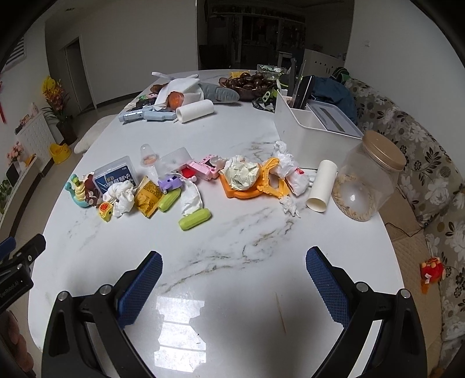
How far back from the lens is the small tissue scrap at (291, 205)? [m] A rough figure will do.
roughly 0.29 metres

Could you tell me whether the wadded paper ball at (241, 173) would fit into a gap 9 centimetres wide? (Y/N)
Y

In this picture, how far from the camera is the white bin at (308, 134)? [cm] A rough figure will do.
roughly 29 centimetres

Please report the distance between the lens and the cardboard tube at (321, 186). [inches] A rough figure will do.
roughly 11 inches

